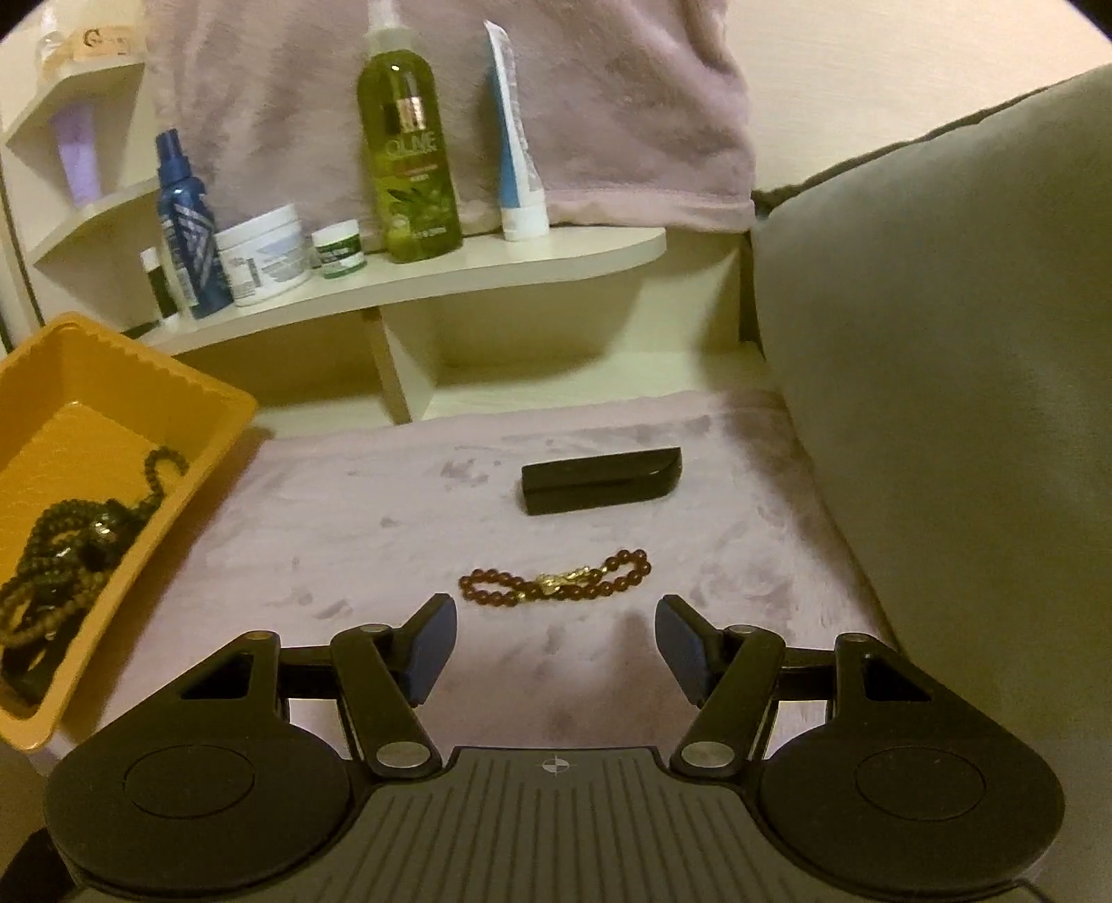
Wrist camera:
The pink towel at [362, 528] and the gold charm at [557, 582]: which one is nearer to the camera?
The gold charm is nearer.

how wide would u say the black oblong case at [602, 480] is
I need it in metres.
That'd be about 0.02 m.

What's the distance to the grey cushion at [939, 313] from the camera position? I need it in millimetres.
The camera is 129 mm from the grey cushion at [939, 313].

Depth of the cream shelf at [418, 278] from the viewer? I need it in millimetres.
254 mm from the camera.

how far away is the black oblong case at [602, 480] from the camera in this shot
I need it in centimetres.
Looks like 23 cm.

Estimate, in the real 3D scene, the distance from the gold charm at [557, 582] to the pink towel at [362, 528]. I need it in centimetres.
~10 cm

